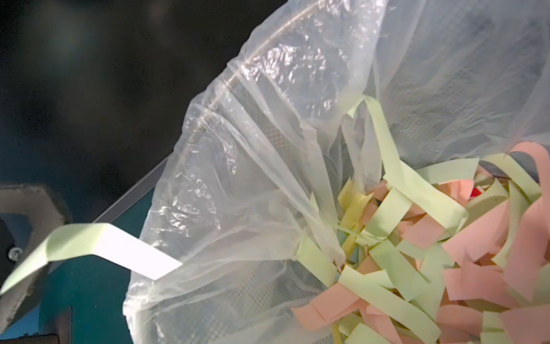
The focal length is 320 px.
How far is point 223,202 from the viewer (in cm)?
17.5

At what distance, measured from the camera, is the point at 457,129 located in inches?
9.32

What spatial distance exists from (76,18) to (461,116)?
0.812 feet

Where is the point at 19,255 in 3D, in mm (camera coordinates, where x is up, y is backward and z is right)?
(-37, -133, -121)

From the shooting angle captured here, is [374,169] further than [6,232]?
Yes

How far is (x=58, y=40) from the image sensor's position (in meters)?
0.201

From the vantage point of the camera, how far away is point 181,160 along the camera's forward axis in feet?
0.584

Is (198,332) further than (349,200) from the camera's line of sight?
No

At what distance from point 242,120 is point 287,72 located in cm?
3.2

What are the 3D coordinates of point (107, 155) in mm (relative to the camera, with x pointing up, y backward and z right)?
(14, -279, -155)

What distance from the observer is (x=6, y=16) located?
0.597 feet

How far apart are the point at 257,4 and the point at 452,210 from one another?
0.198m

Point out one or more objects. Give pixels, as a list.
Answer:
- clear plastic liner (260, 174)
- pale green sticky note (91, 248)

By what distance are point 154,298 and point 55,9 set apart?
17.5 cm

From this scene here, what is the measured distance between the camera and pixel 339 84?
0.567ft

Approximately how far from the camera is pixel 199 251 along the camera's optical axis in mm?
166

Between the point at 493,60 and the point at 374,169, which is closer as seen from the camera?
the point at 493,60

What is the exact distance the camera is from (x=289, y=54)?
16.7 centimetres
